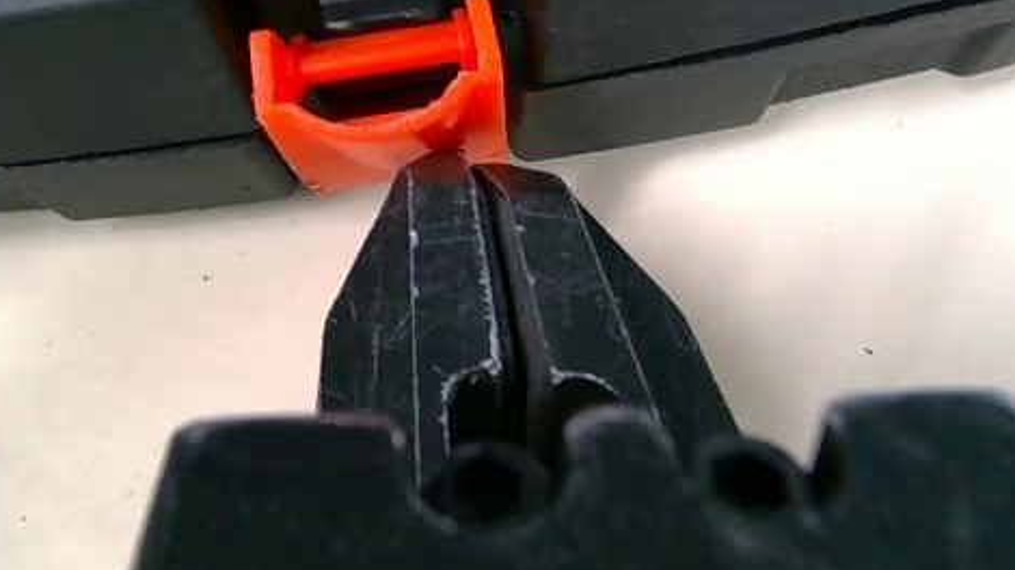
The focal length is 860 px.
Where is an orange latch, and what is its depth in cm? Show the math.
Location: (333, 154)
Endpoints: (257, 118), (501, 76)
Span in pixels = √((501 - 257)² + (118 - 76)²) = 248 px
Real span ≈ 2.8 cm
Depth = focal length · real span / span in pixels = 860 · 2.8 / 248 = 9.7 cm
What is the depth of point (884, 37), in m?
0.105
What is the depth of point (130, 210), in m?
0.128
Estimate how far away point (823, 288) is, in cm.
11.5
